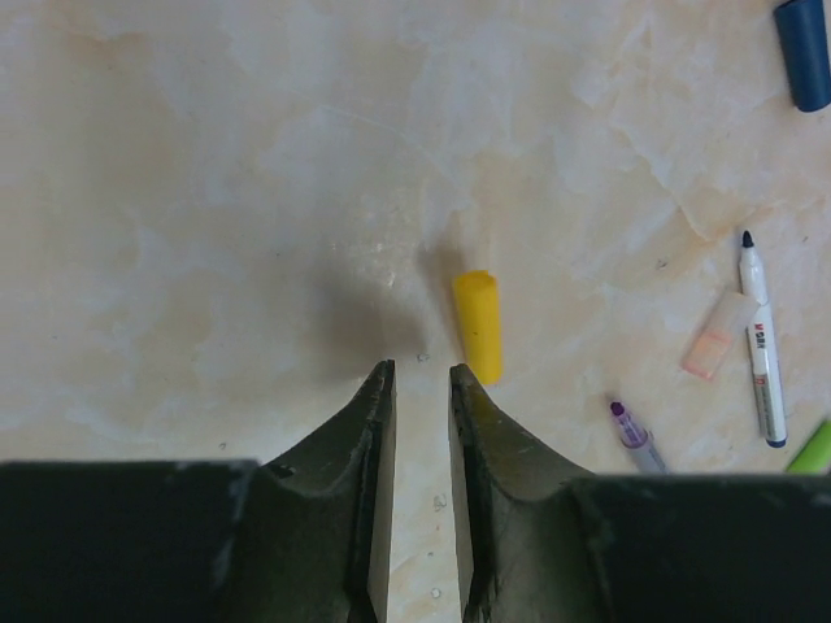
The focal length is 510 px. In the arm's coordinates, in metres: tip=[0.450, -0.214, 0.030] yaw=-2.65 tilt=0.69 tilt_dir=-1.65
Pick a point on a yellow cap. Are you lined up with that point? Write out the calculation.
Yellow cap: at (474, 288)
Where the gripper would land if it went straight down: (409, 362)
Error right in the picture ≈ 0.016 m
Error up in the picture ≈ 0.024 m
Picture right, in the arm's axes = (cos(yaw), sin(yaw)) = (cos(-2.65), sin(-2.65)) = (-0.882, -0.472)
Picture up, in the arm's axes = (-sin(yaw), cos(yaw)) = (0.472, -0.882)
Move = error right * picture right + error up * picture up = 0.016 * (-0.882, -0.472) + 0.024 * (0.472, -0.882) = (-0.003, -0.029) m
Goal = tip + move = (0.450, -0.214) + (-0.003, -0.029) = (0.447, -0.243) m
Distance to move = sqrt((-0.003)^2 + (-0.029)^2) = 0.029 m
Lined up (within 0.02 m)? 0.029 >= 0.02, so no
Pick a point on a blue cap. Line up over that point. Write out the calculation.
Blue cap: at (809, 29)
Where the gripper would land if it went straight down: (409, 362)
Error right in the picture ≈ 0.139 m
Error up in the picture ≈ 0.101 m
Picture right, in the arm's axes = (cos(yaw), sin(yaw)) = (cos(-2.65), sin(-2.65)) = (-0.882, -0.472)
Picture up, in the arm's axes = (-sin(yaw), cos(yaw)) = (0.472, -0.882)
Move = error right * picture right + error up * picture up = 0.139 * (-0.882, -0.472) + 0.101 * (0.472, -0.882) = (-0.075, -0.155) m
Goal = tip + move = (0.450, -0.214) + (-0.075, -0.155) = (0.375, -0.369) m
Distance to move = sqrt((-0.075)^2 + (-0.155)^2) = 0.172 m
Already lined up (within 0.02 m)? 0.172 >= 0.02, so no
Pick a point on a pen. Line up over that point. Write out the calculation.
Pen: at (760, 330)
Where the gripper would land if it went straight down: (409, 362)
Error right in the picture ≈ 0.162 m
Error up in the picture ≈ -0.012 m (measured parallel to the ground, though from here the point appears above the landing spot)
Picture right, in the arm's axes = (cos(yaw), sin(yaw)) = (cos(-2.65), sin(-2.65)) = (-0.882, -0.472)
Picture up, in the arm's axes = (-sin(yaw), cos(yaw)) = (0.472, -0.882)
Move = error right * picture right + error up * picture up = 0.162 * (-0.882, -0.472) + (-0.012) * (0.472, -0.882) = (-0.149, -0.066) m
Goal = tip + move = (0.450, -0.214) + (-0.149, -0.066) = (0.301, -0.280) m
Distance to move = sqrt((-0.149)^2 + (-0.066)^2) = 0.163 m
Already lined up (within 0.02 m)? 0.163 >= 0.02, so no
